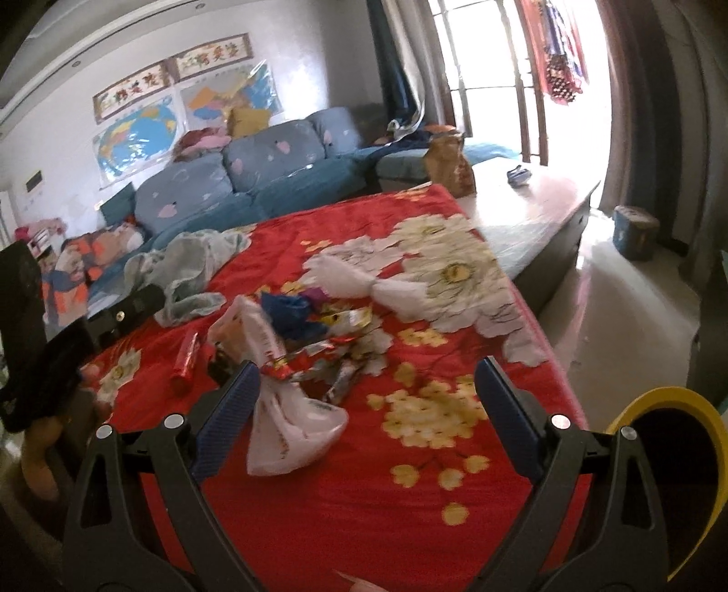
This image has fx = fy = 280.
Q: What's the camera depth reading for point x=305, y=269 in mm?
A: 453
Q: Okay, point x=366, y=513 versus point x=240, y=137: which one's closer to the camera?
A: point x=366, y=513
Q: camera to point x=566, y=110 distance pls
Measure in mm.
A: 1663
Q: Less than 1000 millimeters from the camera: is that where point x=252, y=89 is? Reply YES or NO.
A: NO.
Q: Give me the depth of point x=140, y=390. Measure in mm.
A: 283
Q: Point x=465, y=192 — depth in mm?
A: 1004
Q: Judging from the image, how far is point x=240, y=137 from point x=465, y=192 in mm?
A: 2384
